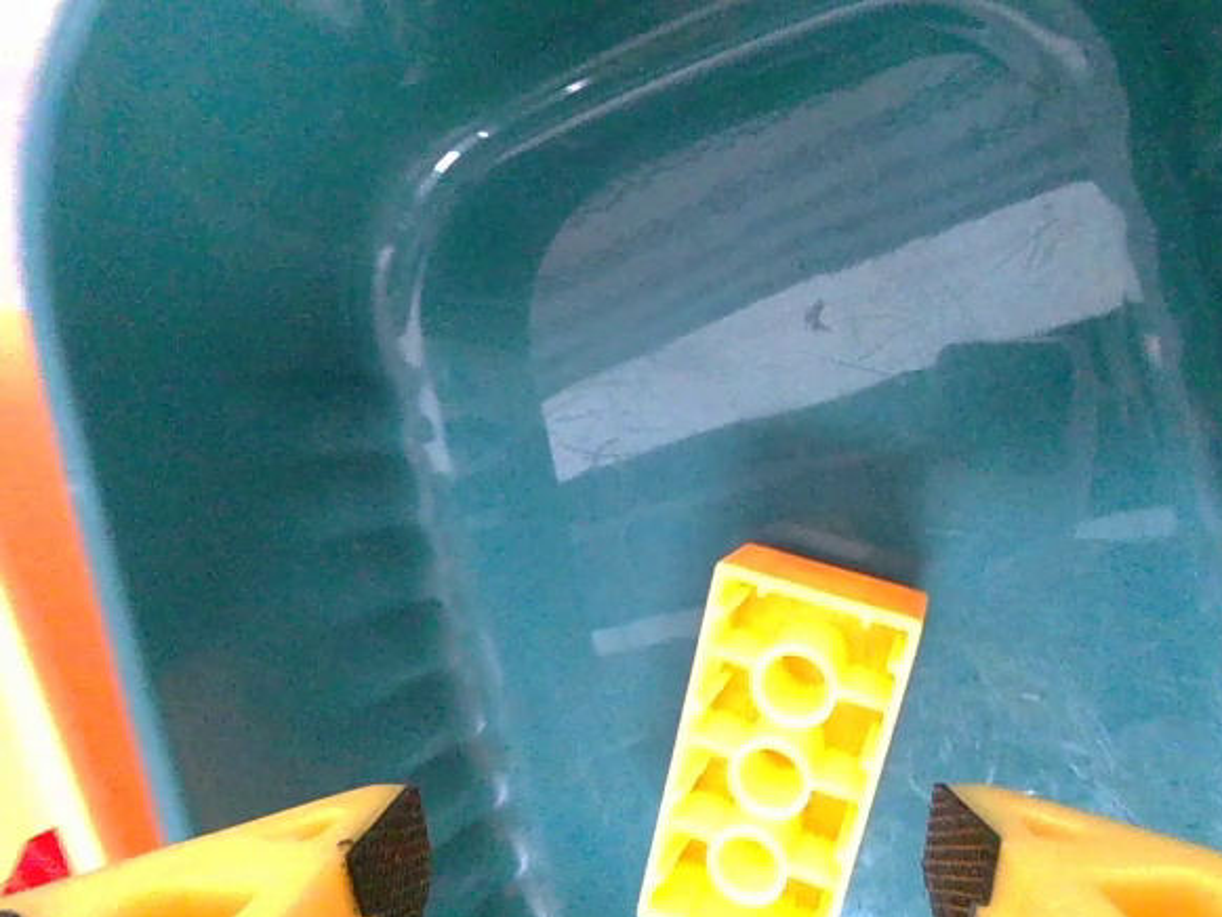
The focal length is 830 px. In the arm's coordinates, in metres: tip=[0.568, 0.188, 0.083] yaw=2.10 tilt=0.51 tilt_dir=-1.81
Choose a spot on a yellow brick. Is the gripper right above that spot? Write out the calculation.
Yellow brick: at (783, 768)
Where the gripper would land: (772, 714)
Offset right in the image ≈ 0.001 m
Offset up in the image ≈ -0.011 m
Image right, in the arm's axes = (cos(yaw), sin(yaw)) = (cos(2.10), sin(2.10)) = (-0.505, 0.863)
Image up, in the arm's axes = (-sin(yaw), cos(yaw)) = (-0.863, -0.505)
Move = offset right * image right + offset up * image up = 0.001 * (-0.505, 0.863) + (-0.011) * (-0.863, -0.505) = (0.009, 0.006) m
Target = tip + move = (0.568, 0.188) + (0.009, 0.006) = (0.577, 0.194) m
Length of the move = sqrt(0.009^2 + 0.006^2) = 0.011 m
Lined up (within 0.02 m)? 0.011 < 0.02, so yes
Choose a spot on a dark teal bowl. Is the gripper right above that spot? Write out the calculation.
Dark teal bowl: at (234, 421)
Where the gripper would land: (772, 714)
Offset right in the image ≈ -0.087 m
Offset up in the image ≈ 0.046 m
Image right, in the arm's axes = (cos(yaw), sin(yaw)) = (cos(2.10), sin(2.10)) = (-0.505, 0.863)
Image up, in the arm's axes = (-sin(yaw), cos(yaw)) = (-0.863, -0.505)
Move = offset right * image right + offset up * image up = -0.087 * (-0.505, 0.863) + 0.046 * (-0.863, -0.505) = (0.004, -0.098) m
Target = tip + move = (0.568, 0.188) + (0.004, -0.098) = (0.572, 0.090) m
Length of the move = sqrt(0.004^2 + (-0.098)^2) = 0.098 m
Lined up (within 0.02 m)? 0.098 >= 0.02, so no
